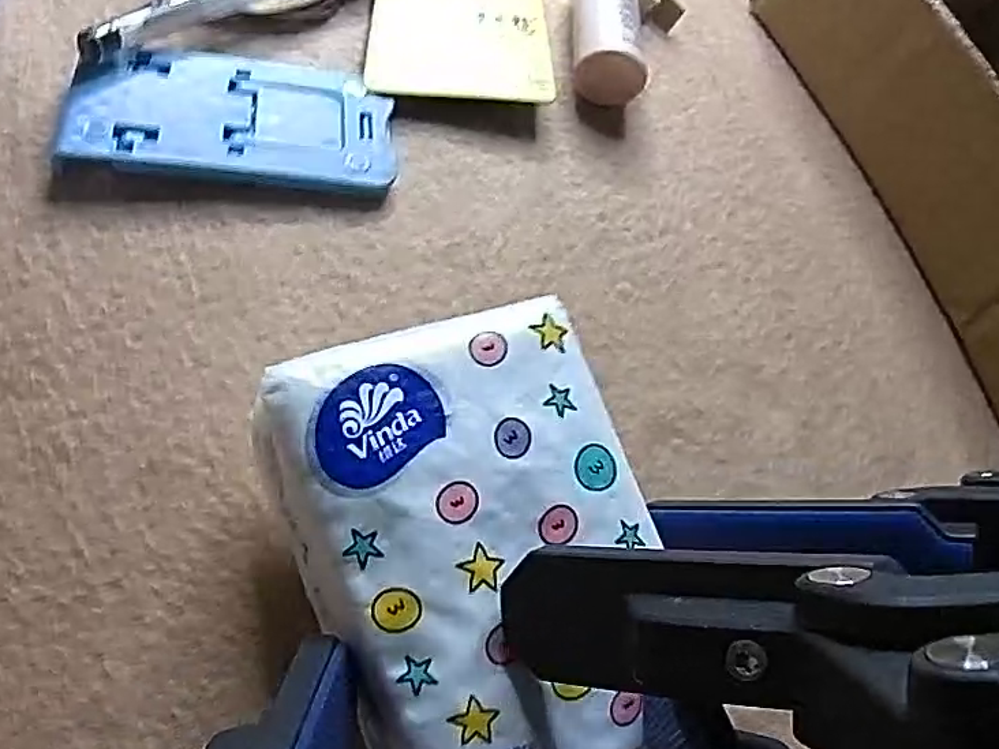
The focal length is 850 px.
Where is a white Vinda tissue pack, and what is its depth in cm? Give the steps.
Position in the image: (460, 560)
Edge pixels: (320, 623), (645, 497)
Apparent size = √((645 - 320)² + (623 - 497)²) = 349 px
Physical size ≈ 5.6 cm
Distance = focal length · physical size / apparent size = 850 · 5.6 / 349 = 13.6 cm
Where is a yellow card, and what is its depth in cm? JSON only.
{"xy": [460, 38], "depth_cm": 21.9}
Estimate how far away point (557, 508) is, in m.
0.133
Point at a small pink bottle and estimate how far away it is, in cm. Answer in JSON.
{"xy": [612, 21], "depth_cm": 22.3}
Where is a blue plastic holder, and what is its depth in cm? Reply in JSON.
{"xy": [224, 137], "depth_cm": 17.6}
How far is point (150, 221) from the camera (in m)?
0.167
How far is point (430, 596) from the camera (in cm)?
12.3
